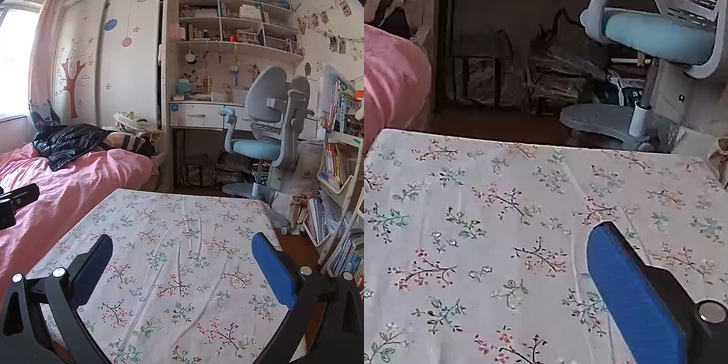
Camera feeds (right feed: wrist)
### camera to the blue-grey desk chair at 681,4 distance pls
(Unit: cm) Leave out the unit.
84.0

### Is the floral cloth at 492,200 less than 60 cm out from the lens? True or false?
true

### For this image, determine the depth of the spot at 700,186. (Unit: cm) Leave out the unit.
54.6

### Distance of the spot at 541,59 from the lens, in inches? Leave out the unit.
63.4

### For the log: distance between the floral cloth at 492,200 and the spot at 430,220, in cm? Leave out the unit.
7.8

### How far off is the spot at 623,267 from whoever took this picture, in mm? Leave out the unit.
108

